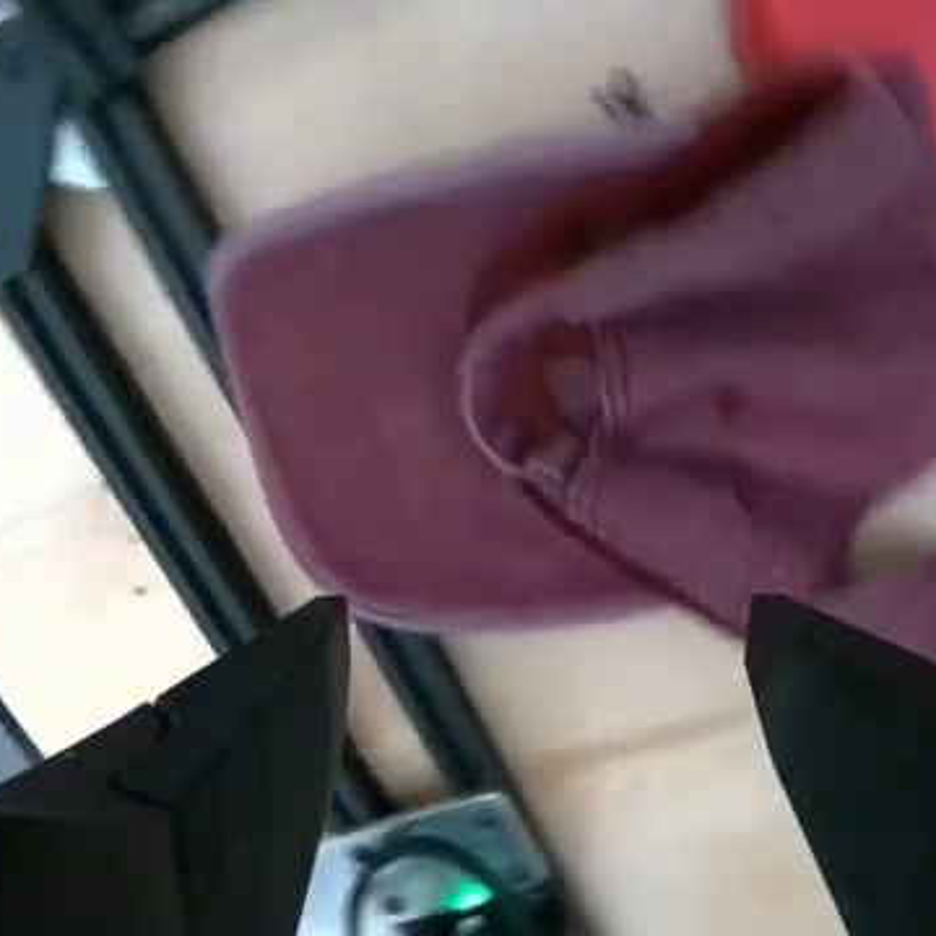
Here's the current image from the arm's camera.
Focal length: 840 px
Q1. If you want to line up with the maroon cloth @ (596, 347), is it a left or a right move? Tell me briefly.
A1. Should be right.

Q2. Tell me whether the jaws would still fall short of the maroon cloth @ (596, 347) once pushed 2.9 in along their axis. True or false?
A2. true

Q3. What vertical offset, in the gripper frame, lies between the maroon cloth @ (596, 347) and the gripper's approach axis (inches)? Tell me briefly.
A3. Nudge it 0.2 in up.

